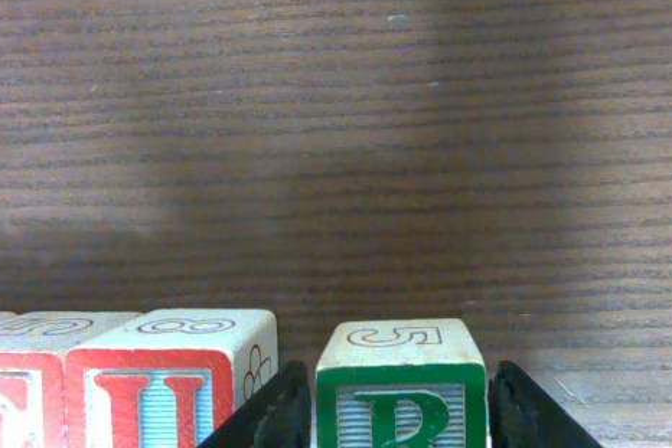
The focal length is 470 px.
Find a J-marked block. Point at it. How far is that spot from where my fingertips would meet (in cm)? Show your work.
Where the fingertips would meet: pixel (391, 389), depth ~ 9.5 cm
J-marked block: pixel (400, 372), depth ~ 7.8 cm
Ahead = object depth - fingertip depth = 7.8 - 9.5 = -1.7 cm
Right of the fingertips ~ 0.2 cm
Down from the fingertips ~ -0.9 cm
Total distance = sqrt(ahead**2 + right**2 + down**2) = sqrt((-1.7)**2 + 0.2**2 + (-0.9)**2) = 1.9 cm
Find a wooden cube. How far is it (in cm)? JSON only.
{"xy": [163, 376], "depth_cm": 8.1}
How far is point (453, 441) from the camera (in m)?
0.079
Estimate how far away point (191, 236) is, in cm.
10.9
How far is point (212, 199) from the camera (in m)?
0.109
